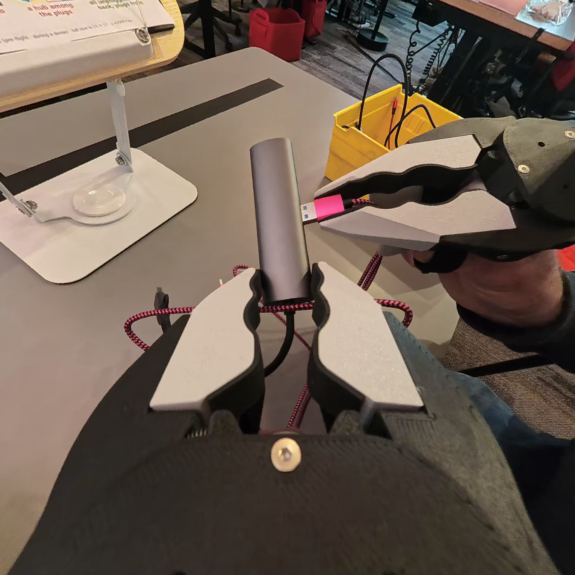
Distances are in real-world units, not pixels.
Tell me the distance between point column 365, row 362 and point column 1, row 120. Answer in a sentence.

From point column 365, row 362 to point column 1, row 120 it is 65.0 centimeters.

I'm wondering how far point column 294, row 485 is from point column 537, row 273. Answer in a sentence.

distance from point column 537, row 273 to point column 294, row 485 is roughly 21.0 centimeters

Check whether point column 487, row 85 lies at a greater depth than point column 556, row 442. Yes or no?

yes

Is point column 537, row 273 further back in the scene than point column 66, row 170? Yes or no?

no

